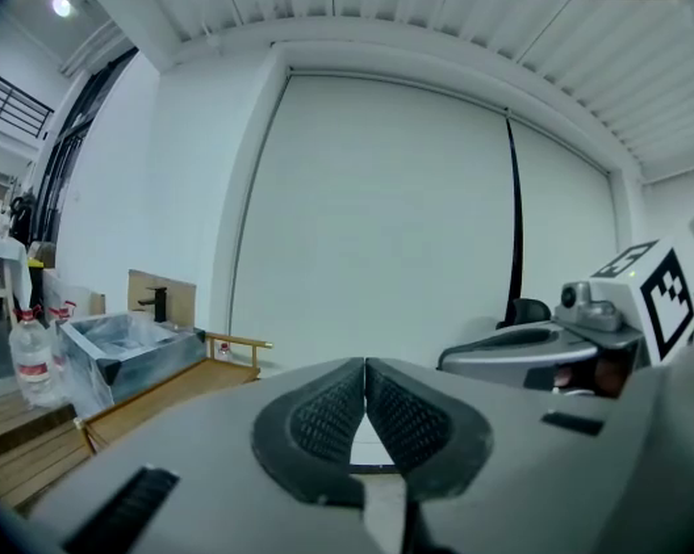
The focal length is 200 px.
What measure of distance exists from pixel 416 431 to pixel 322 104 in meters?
1.591

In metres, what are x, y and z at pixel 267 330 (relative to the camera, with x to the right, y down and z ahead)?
(-0.445, 0.302, 1.068)

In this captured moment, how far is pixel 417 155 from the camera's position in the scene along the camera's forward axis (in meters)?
1.066

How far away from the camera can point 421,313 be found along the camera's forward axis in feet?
3.591

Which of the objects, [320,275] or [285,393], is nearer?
[285,393]

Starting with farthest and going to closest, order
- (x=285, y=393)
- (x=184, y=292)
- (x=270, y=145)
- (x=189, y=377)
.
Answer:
(x=270, y=145)
(x=184, y=292)
(x=189, y=377)
(x=285, y=393)

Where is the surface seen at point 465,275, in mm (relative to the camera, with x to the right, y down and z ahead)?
(730, -1, 1098)

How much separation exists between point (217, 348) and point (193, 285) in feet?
1.150

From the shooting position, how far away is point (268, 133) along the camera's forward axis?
1.054m

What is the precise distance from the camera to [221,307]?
38.83 inches

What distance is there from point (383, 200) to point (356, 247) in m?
0.320

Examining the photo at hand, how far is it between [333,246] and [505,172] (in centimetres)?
137.4

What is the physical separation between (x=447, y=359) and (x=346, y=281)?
955 mm

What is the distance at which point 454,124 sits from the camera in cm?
106.1

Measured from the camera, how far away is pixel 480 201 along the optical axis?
3.552 ft

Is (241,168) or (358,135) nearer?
(241,168)

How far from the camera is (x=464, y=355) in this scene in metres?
0.119

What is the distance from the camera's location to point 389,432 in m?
0.081

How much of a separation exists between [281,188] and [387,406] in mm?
1202

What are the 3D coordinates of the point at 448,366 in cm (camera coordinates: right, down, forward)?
(6.8, 6.3, 12.0)

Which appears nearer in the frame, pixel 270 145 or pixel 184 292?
pixel 184 292

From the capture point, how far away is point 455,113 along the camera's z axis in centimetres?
105.7

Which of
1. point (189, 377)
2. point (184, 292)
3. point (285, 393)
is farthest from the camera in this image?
point (184, 292)
